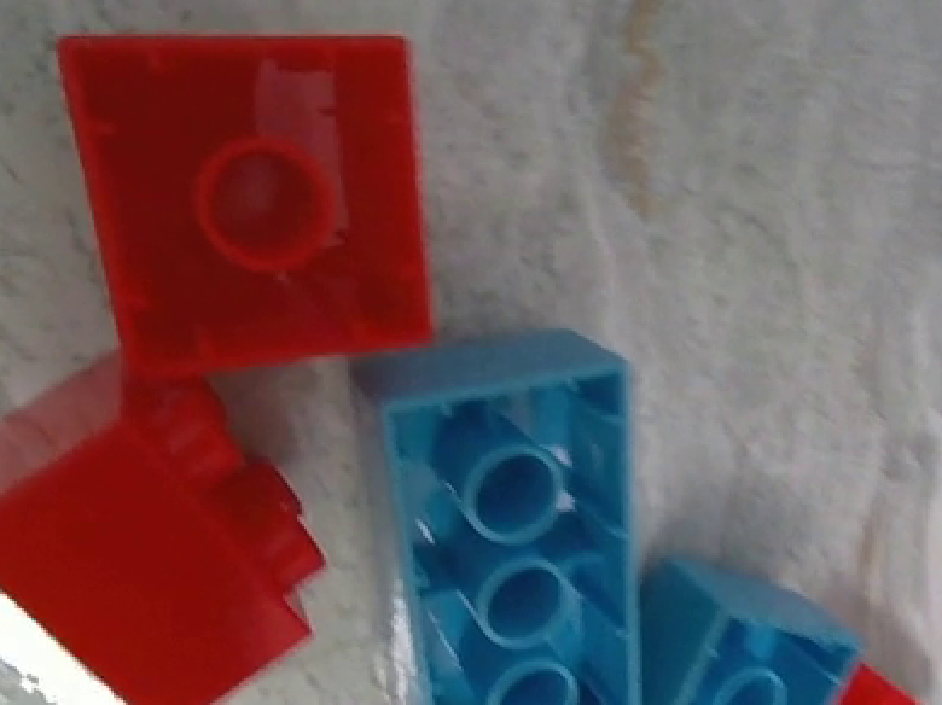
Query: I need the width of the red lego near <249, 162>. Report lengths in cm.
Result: It's about 3.1 centimeters across.
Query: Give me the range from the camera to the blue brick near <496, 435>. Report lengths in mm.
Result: 118 millimeters from the camera.
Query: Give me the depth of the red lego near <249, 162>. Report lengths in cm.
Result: Looks like 9.6 centimeters.
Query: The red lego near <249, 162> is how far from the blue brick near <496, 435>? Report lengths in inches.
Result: I get 1.6 inches.
